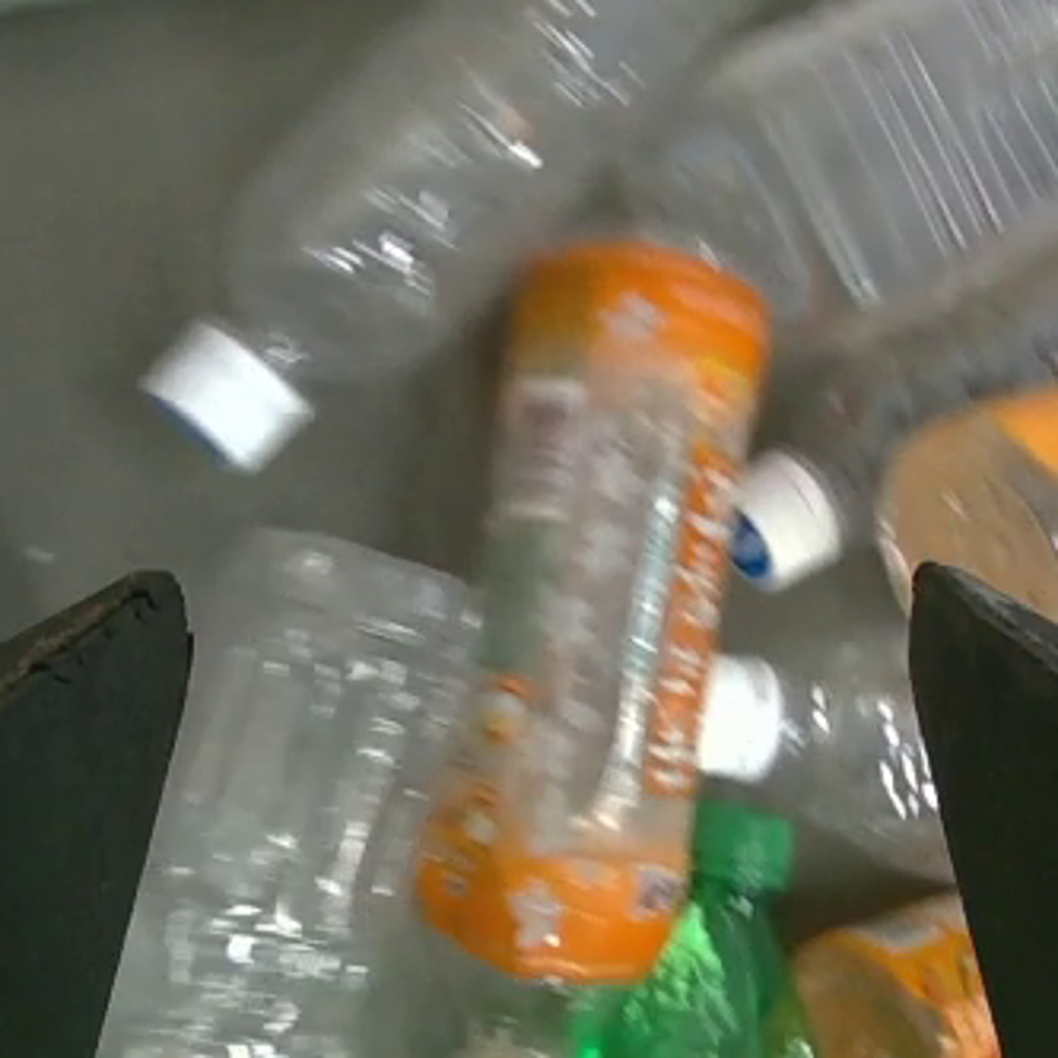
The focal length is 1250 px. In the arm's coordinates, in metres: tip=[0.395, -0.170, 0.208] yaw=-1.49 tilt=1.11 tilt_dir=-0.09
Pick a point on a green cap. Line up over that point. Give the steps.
Green cap: at (741, 843)
Going straight down, the gripper lands at: (352, 643)
Gap right in the picture ≈ 0.103 m
Gap up in the picture ≈ -0.046 m
Picture right, in the arm's axes = (cos(yaw), sin(yaw)) = (cos(-1.49), sin(-1.49)) = (0.081, -0.997)
Picture up, in the arm's axes = (-sin(yaw), cos(yaw)) = (0.997, 0.081)
Move = gap right · picture right + gap up · picture up = 0.103 · (0.081, -0.997) + (-0.046) · (0.997, 0.081) = (-0.038, -0.106) m
Target = tip + move = (0.395, -0.170) + (-0.038, -0.106) = (0.357, -0.276) m
Length of the move = √((-0.038)² + (-0.106)²) = 0.113 m
Lined up before moving (within 0.02 m)? 0.113 ≥ 0.02, so no
